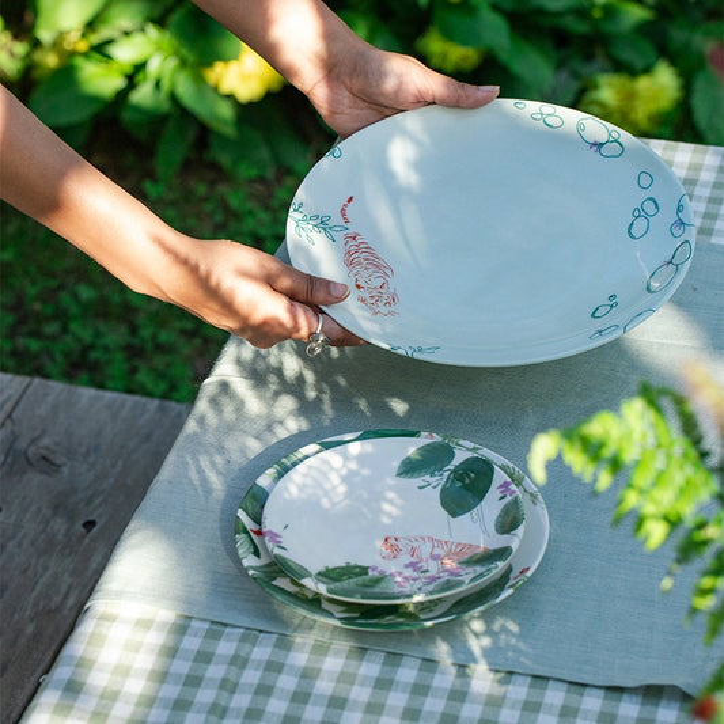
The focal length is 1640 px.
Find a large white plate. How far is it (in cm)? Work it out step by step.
Position in the image: (495, 234)
Endpoints: (287, 230), (694, 238)
Size in pixels = sqrt((694 - 287)^2 + (238 - 230)^2) = 407 px
Actual size ≈ 34.7 cm
Distance = focal length * actual size / size in pixels = 1640 * 34.7 / 407 = 139.8 cm
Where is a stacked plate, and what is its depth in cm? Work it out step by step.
Position in the image: (390, 529)
Endpoints: (235, 531), (548, 526)
Size in pixels = sqrt((548 - 235)^2 + (531 - 526)^2) = 313 px
Actual size ≈ 22.2 cm
Distance = focal length * actual size / size in pixels = 1640 * 22.2 / 313 = 116.3 cm
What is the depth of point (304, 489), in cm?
119.2
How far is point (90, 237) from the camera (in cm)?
133.3
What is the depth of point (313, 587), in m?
1.121
